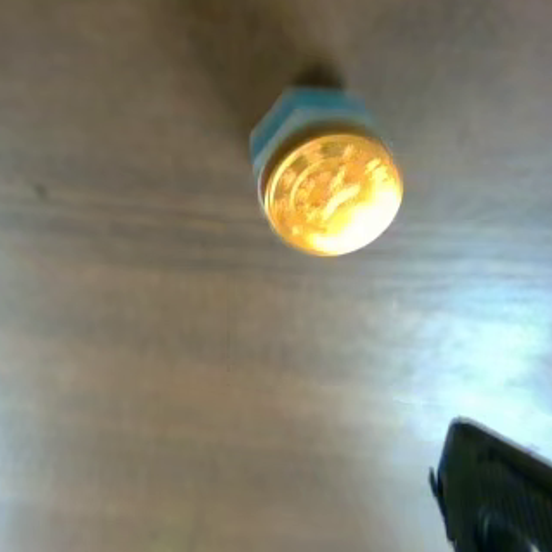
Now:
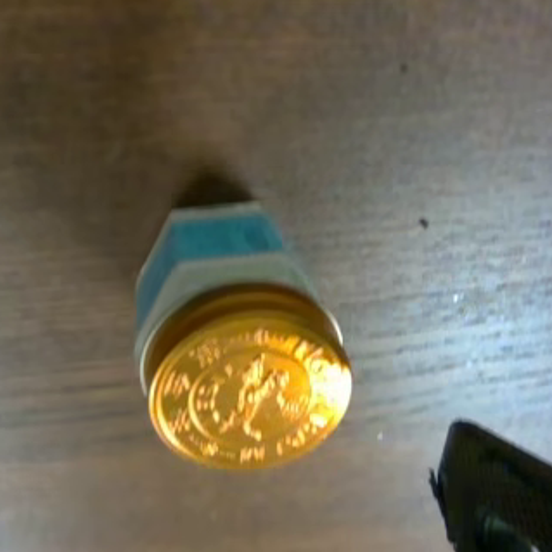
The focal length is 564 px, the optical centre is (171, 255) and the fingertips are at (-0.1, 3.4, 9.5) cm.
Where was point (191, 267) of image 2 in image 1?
[305, 110]
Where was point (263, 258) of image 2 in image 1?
[355, 114]
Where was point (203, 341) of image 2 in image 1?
[312, 146]
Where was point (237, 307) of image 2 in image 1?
[337, 129]
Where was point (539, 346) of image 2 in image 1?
[529, 255]
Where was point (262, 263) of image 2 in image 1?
[354, 115]
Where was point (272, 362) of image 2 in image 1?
[353, 170]
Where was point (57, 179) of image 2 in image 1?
[214, 50]
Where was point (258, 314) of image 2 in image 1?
[351, 134]
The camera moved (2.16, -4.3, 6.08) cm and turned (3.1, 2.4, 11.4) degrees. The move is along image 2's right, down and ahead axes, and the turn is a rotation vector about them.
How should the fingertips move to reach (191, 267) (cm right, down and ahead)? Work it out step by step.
Same point in image 1: (305, 110)
Lens distortion: small
With the camera's turn undone = (305, 110) rotated by (-3.1, -2.4, -11.4) degrees = (251, 122)
Parallax in y = 122 - 267 = -145 px
Pixels from centre = 122 - 255 = -133 px
Depth = (focal length * move down - pixels from centre * move ahead) / parallax = (564 * (-4.3) - (-133) * 6.08) / (-145) = (-2425.2 - (-808.64)) / (-145) = -1616.56 / (-145) = 11.1 cm
Right of the camera = (x - centre x) * depth / focal length = (191 - 171) * 11.1 / 564 = 0.4 cm
Down from the camera = (y - centre y) * depth / focal length = (267 - 255) * 11.1 / 564 = 0.2 cm
Offset = (right, down, depth) - fingertips = (0.4, 0.2, 11.1) - (-0.1, 3.4, 9.5) = (0.5, -3.2, 1.6) cm
Between the fingers? no
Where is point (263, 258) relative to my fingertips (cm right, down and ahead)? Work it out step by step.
Same point in image 1: (355, 114)
Lens distortion: small
With the camera's turn undone = (355, 114) rotated by (-3.1, -2.4, -11.4) degrees = (300, 117)
Parallax in y = 117 - 258 = -141 px
Pixels from centre = 117 - 255 = -138 px
Depth = (focal length * move down - pixels from centre * move ahead) / parallax = (564 * (-4.3) - (-138) * 6.08) / (-141) = (-2425.2 - (-839.04)) / (-141) = -1586.16 / (-141) = 11.2 cm
Right of the camera = (x - centre x) * depth / focal length = (263 - 171) * 11.2 / 564 = 1.8 cm
Down from the camera = (y - centre y) * depth / focal length = (258 - 255) * 11.2 / 564 = 0.1 cm
Offset = (right, down, depth) - fingertips = (1.8, 0.1, 11.2) - (-0.1, 3.4, 9.5) = (1.9, -3.3, 1.7) cm
Between the fingers? no
